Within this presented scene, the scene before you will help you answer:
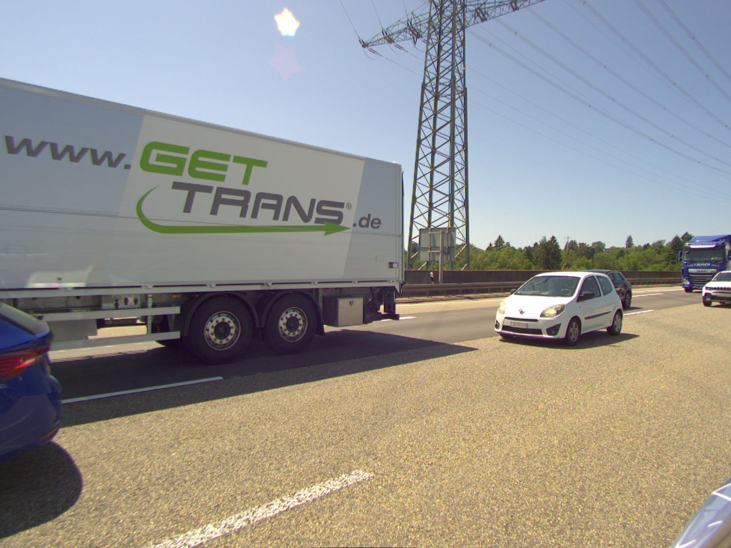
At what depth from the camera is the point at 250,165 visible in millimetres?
7360

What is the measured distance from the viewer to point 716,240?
30.5 m

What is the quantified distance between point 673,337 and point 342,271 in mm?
7569

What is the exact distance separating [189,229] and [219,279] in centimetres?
85

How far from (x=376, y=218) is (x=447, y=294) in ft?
50.8

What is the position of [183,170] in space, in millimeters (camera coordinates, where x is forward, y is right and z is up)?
(6663, -2688, 1467)

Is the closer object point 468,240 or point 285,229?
point 285,229

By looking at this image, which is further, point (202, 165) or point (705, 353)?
point (705, 353)

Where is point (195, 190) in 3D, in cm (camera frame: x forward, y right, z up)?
(676, -254, 121)

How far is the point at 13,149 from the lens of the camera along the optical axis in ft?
17.5

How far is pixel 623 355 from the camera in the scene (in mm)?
8017

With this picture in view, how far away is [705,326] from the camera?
12271mm

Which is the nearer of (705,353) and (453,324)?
(705,353)

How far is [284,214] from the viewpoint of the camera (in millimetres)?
7793

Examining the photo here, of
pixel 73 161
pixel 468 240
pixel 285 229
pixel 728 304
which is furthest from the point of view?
pixel 468 240

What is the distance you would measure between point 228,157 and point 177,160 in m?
0.79

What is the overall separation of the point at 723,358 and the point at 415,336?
5478 millimetres

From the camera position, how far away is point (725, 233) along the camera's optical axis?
31.4 metres

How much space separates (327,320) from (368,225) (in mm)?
1991

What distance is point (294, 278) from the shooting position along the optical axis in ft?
25.9

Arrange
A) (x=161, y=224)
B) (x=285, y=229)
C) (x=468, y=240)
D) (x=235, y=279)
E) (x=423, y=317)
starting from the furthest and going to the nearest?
(x=468, y=240), (x=423, y=317), (x=285, y=229), (x=235, y=279), (x=161, y=224)

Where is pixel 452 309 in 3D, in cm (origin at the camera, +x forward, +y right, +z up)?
(1705, 326, -127)

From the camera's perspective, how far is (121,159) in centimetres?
610
